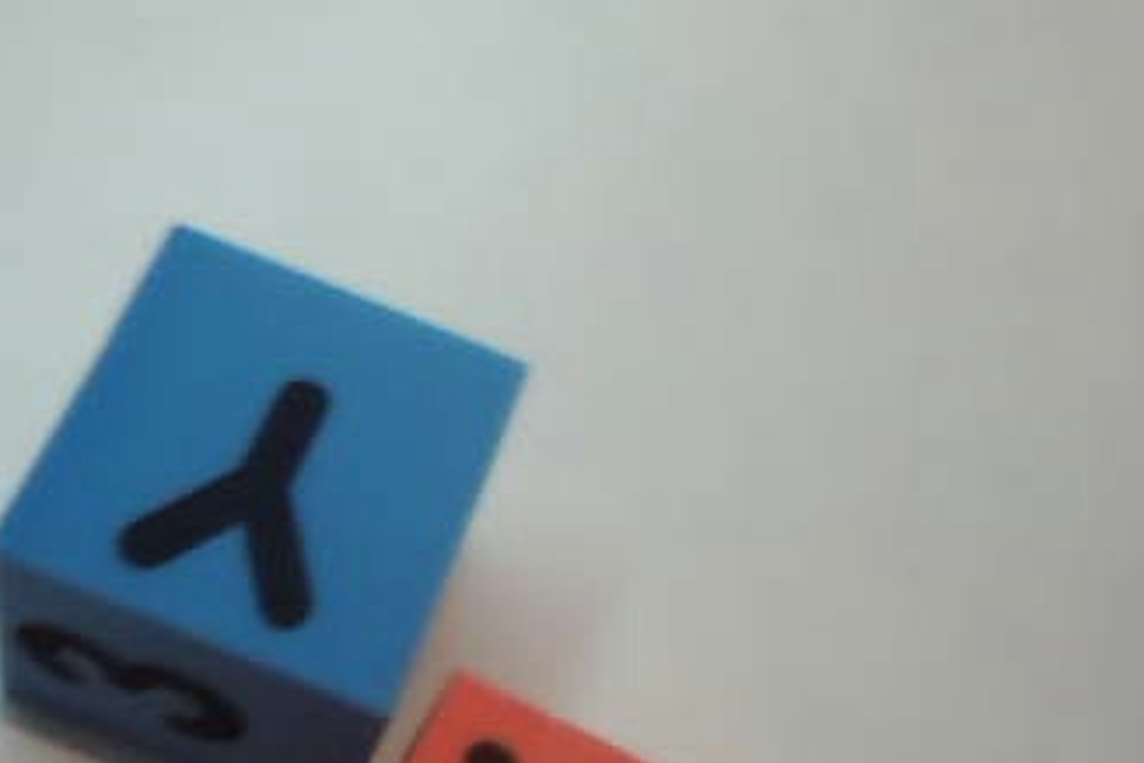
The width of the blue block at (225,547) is 4.8 cm.
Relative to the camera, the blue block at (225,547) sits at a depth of 18.2 cm.
